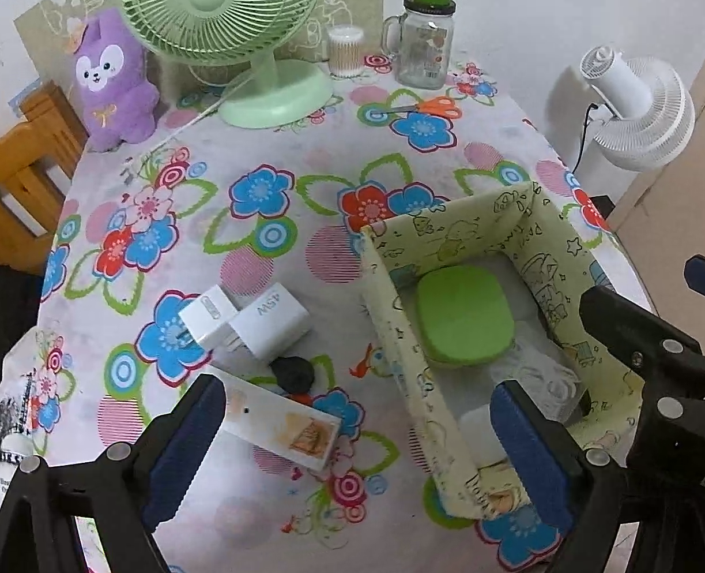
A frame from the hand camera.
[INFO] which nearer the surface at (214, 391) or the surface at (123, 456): surface at (123, 456)
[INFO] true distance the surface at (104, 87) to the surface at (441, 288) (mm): 517
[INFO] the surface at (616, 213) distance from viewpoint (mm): 1154
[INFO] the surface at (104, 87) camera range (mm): 352
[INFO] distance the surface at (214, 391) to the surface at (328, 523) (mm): 196
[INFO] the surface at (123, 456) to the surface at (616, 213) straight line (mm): 1625
